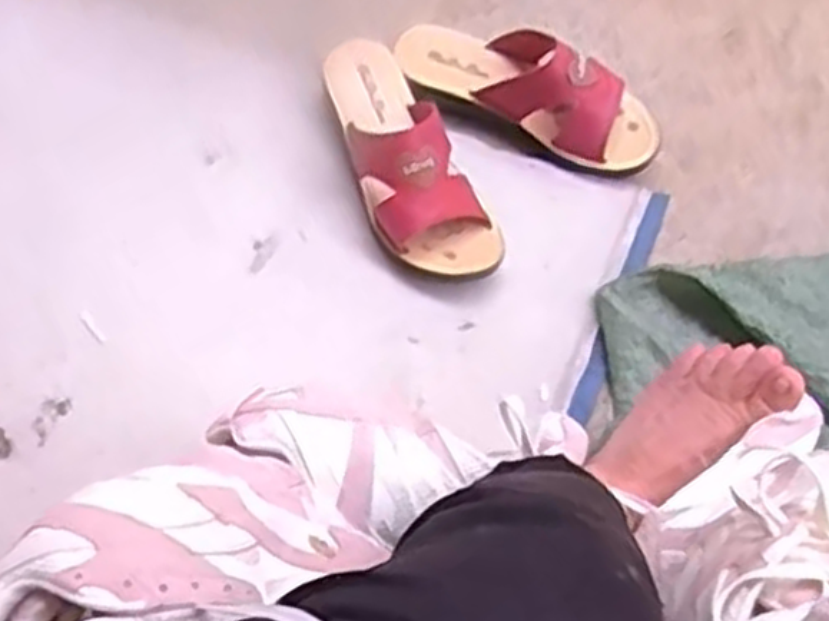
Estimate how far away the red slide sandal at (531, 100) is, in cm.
86.8
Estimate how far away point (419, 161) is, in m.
0.794
